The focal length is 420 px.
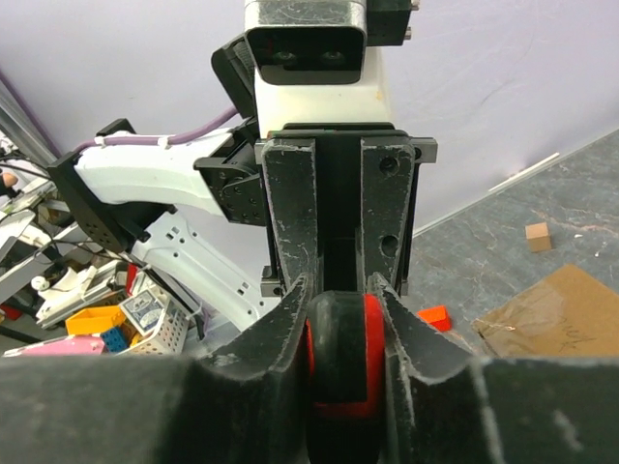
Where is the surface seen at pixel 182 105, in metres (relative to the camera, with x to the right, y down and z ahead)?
(-0.203, -0.203, 0.691)

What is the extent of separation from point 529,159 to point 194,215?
0.666 m

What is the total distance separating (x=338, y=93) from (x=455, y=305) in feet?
1.641

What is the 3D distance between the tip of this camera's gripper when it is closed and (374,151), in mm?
53

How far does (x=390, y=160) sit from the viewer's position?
16.7 cm

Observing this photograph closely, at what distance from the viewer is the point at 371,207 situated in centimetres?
17.0

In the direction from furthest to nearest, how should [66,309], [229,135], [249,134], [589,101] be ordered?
[66,309]
[589,101]
[229,135]
[249,134]

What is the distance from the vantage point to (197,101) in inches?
27.16

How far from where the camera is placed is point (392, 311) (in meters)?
0.104

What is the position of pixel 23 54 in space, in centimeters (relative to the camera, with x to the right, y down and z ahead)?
(-41.1, -25.7, 64.0)

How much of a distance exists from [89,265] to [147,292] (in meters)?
0.641

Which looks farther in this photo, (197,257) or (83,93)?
(83,93)

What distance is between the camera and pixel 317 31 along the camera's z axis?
0.467 feet

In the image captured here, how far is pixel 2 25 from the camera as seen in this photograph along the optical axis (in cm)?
62.0

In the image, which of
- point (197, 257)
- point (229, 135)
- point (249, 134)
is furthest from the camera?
point (197, 257)

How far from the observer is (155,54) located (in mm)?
652

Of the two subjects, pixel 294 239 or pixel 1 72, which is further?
pixel 1 72

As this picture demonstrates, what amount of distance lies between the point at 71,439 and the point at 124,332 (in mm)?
940

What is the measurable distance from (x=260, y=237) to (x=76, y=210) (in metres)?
0.407

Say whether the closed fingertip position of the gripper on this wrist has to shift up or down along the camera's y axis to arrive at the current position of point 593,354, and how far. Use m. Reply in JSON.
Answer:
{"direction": "down", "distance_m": 0.076}

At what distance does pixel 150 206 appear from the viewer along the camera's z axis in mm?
490

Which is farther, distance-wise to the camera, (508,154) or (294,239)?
(508,154)

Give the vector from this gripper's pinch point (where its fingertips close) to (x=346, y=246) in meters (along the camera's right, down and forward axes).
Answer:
(0.006, -0.011, 0.051)

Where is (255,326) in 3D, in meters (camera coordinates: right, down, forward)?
(-0.012, 0.022, 0.097)

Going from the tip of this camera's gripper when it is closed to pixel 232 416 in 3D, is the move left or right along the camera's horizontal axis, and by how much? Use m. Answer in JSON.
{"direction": "left", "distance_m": 0.021}

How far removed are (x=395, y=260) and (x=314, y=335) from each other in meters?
0.084

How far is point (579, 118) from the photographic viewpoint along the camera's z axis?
2.521 feet
